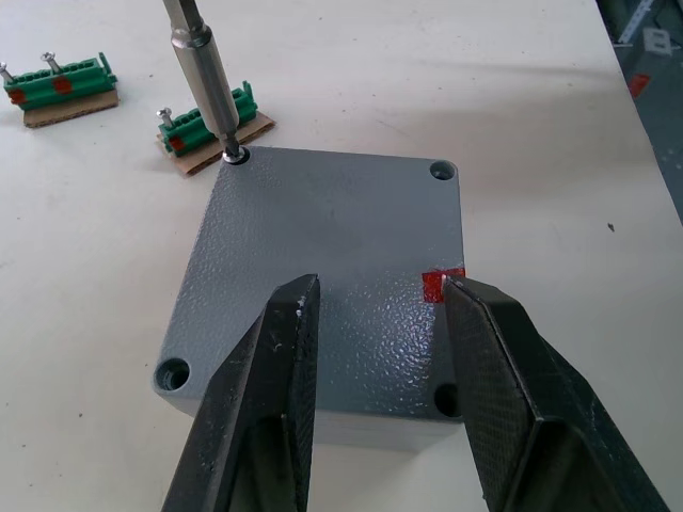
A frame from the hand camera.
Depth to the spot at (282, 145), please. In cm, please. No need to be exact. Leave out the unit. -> 21
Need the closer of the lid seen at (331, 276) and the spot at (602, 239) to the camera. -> lid seen at (331, 276)
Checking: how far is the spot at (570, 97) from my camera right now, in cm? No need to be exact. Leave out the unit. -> 23
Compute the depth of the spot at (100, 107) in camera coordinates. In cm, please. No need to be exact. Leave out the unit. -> 22
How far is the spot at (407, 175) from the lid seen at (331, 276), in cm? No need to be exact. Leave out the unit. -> 4
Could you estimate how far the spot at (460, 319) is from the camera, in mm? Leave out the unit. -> 87
